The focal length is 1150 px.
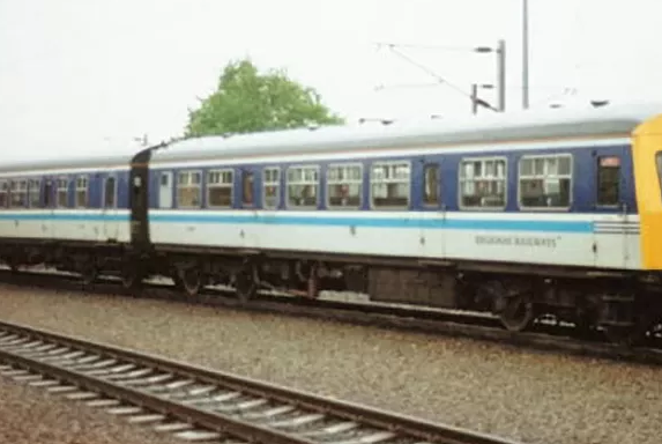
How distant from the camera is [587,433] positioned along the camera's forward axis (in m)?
10.2

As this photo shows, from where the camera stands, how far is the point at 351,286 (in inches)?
781

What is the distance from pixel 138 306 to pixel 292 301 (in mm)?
3063

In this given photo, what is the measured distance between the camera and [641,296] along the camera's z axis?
14700mm

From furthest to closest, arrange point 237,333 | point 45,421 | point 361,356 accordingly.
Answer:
point 237,333, point 361,356, point 45,421

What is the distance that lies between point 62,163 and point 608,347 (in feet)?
57.9

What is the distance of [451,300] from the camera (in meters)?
17.5

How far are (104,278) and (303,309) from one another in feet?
40.6

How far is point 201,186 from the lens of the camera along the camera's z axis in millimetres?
23474

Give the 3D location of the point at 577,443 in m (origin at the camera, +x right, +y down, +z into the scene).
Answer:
(2.11, 1.89, 9.78)

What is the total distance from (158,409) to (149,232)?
13902mm

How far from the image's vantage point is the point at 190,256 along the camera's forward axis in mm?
24266

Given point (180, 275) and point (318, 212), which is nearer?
point (318, 212)

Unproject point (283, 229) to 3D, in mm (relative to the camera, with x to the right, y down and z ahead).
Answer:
(-859, 136, 20855)

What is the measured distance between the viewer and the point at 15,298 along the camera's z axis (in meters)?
24.7

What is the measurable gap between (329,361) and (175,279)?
11899mm

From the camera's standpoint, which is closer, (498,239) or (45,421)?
(45,421)

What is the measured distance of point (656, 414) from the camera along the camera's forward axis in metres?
10.9

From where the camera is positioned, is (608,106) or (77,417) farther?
(608,106)

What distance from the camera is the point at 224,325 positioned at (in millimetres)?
18831

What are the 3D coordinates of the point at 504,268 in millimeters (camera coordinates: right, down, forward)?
(2457, 664, 16213)

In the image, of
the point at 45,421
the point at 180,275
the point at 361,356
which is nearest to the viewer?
the point at 45,421

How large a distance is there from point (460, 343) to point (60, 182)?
51.2 feet
